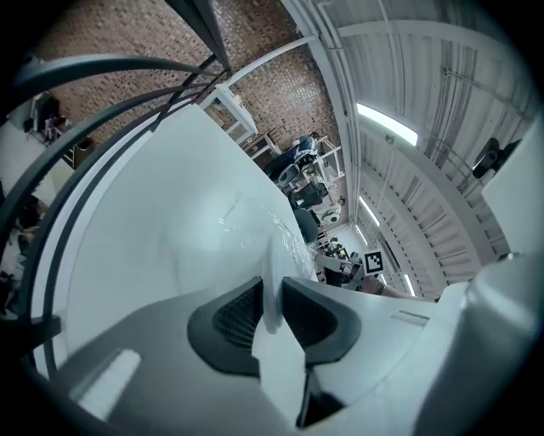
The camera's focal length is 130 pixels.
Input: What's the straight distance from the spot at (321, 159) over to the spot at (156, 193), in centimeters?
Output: They're about 303.4 centimeters apart.
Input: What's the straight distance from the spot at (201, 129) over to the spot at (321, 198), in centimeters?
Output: They're about 262.7 centimeters apart.
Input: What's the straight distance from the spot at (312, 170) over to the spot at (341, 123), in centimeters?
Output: They're about 138.9 centimeters apart.
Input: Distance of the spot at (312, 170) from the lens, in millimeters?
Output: The depth is 3059 millimeters.
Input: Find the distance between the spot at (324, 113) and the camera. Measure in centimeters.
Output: Depth: 226.0 centimeters.
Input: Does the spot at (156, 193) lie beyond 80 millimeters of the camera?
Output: Yes
